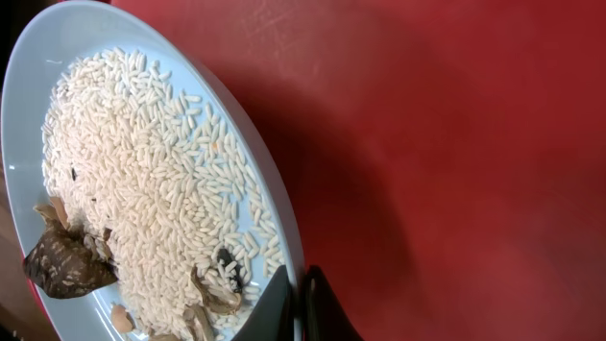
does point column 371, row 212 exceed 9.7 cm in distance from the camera Yes
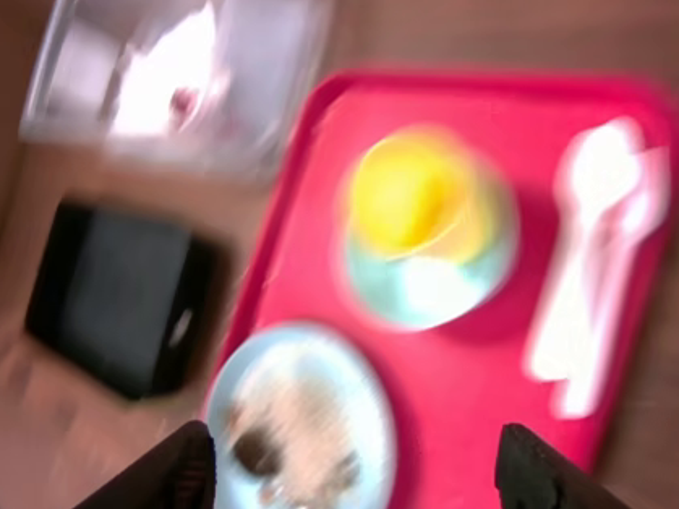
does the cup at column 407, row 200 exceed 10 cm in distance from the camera Yes
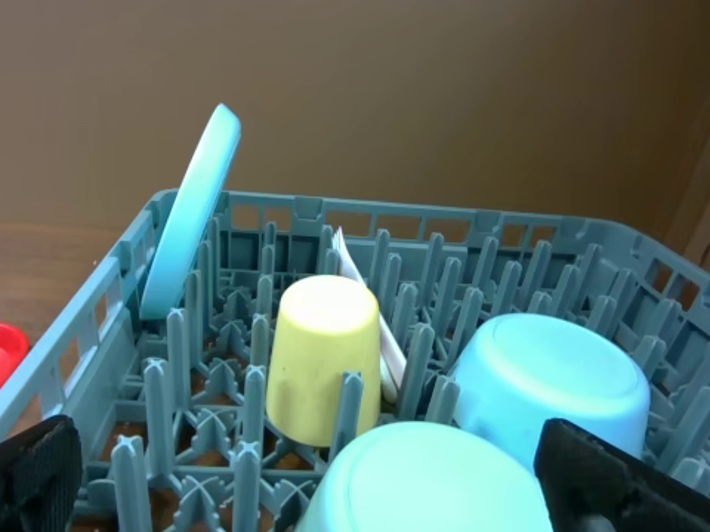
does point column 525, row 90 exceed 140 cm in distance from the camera No
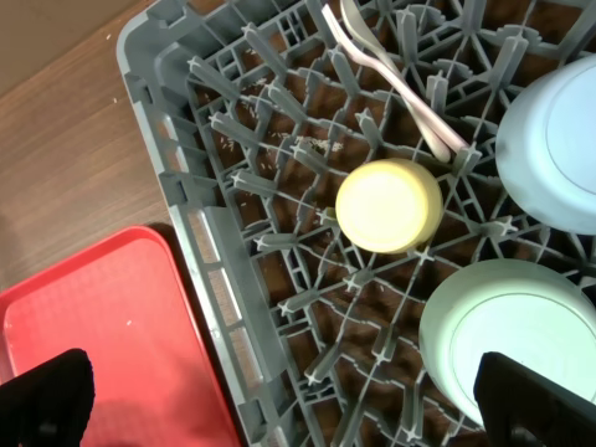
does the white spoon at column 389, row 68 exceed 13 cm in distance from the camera Yes
